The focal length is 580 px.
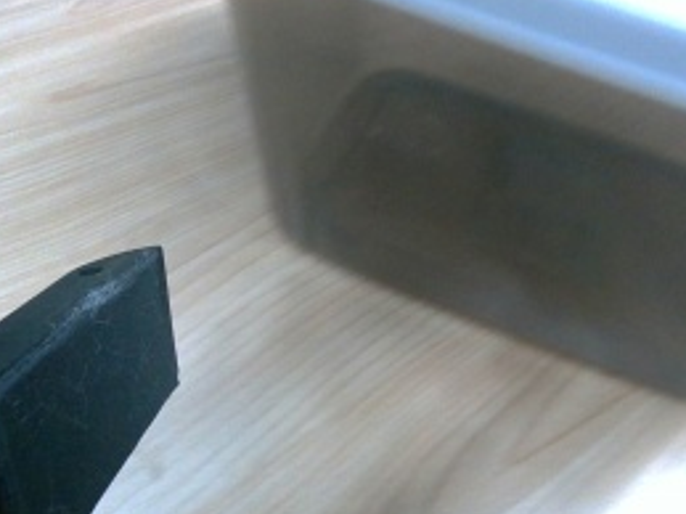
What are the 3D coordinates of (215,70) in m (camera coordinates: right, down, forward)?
(-0.058, -0.086, 0.272)

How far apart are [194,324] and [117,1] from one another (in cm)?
19.1

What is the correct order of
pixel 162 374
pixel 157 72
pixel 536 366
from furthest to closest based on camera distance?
pixel 157 72 → pixel 536 366 → pixel 162 374

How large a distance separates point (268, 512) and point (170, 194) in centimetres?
12.3

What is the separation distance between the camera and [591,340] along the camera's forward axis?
19.2 centimetres

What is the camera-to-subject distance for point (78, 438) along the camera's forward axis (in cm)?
7.3

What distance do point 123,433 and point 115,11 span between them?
0.267m

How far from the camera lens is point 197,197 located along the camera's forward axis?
0.228 metres

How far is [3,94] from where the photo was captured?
9.98 inches

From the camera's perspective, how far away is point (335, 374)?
0.621 ft

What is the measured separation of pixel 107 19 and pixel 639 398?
0.287 meters

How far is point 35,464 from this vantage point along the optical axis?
66mm

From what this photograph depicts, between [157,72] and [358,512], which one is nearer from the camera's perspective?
[358,512]

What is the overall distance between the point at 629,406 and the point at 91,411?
0.172m

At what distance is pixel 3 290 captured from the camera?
0.659ft

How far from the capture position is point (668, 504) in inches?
6.61

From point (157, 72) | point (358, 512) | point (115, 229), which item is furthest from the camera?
point (157, 72)

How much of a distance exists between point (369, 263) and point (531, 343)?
6.5 centimetres

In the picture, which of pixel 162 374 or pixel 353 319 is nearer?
pixel 162 374

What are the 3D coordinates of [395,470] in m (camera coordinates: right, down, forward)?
(0.016, 0.064, 0.172)

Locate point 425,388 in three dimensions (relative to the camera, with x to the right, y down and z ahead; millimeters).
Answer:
(27, 43, 188)

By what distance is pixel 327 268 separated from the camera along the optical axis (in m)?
0.212

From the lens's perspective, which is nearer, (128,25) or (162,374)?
(162,374)
